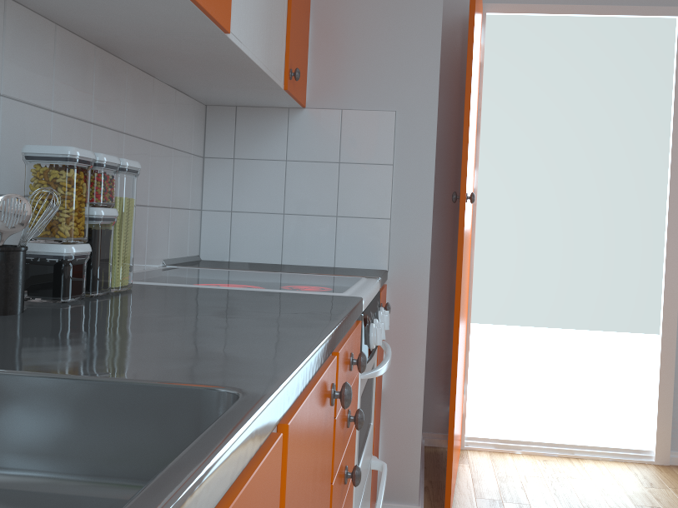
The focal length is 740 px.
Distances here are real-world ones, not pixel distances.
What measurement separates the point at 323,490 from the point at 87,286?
581 mm

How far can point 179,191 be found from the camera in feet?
7.84

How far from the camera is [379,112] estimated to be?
2.53 meters

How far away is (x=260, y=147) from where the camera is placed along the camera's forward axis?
8.48 ft

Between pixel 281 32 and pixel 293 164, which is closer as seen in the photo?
pixel 281 32

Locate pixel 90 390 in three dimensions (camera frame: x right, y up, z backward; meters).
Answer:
(-0.23, -0.13, -0.70)

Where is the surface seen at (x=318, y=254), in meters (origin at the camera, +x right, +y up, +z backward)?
(-0.07, 0.00, -2.57)

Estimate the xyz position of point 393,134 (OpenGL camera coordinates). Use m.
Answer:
(0.19, 0.41, -2.53)

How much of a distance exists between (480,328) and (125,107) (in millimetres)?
14340

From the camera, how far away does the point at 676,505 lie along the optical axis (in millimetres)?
2827

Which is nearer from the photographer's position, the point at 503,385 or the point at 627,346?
the point at 503,385

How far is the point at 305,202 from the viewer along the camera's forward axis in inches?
101

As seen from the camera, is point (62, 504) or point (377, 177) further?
point (377, 177)

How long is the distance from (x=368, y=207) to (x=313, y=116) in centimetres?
37

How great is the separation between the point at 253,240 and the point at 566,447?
71.6 inches

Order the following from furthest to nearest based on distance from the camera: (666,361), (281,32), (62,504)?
(666,361) > (281,32) > (62,504)

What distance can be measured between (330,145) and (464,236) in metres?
0.57

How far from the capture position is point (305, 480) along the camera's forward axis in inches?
34.7

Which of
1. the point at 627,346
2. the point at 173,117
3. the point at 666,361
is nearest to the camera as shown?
the point at 173,117

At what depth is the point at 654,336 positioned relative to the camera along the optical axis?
51.2 ft

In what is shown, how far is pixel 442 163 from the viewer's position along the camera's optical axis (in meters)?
3.42

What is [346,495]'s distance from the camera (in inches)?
56.1

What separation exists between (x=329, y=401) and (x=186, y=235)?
151cm
